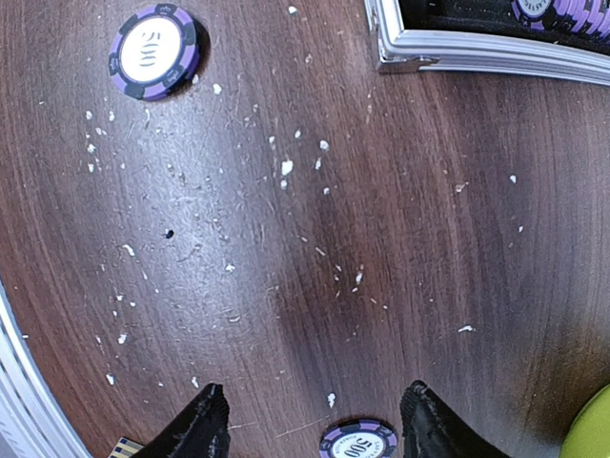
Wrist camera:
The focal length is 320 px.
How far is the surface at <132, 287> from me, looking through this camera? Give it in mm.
127 mm
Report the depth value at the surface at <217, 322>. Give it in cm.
12.8 cm
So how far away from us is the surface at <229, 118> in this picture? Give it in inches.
4.4 in
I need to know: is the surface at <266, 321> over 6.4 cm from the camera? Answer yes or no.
Yes
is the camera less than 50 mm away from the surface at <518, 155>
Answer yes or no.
No
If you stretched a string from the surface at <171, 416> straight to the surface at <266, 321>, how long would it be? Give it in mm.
85 mm
